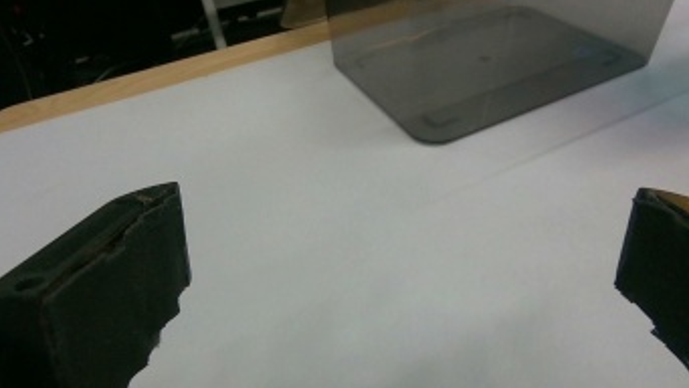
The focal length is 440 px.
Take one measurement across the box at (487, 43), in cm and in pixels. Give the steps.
Real size ≈ 25.2 cm
Edge pixels: (332, 43), (653, 43)
Apparent size = 653 - 332 = 321 px
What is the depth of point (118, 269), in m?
0.066
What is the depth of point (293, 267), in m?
0.232
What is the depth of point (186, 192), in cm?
28.3
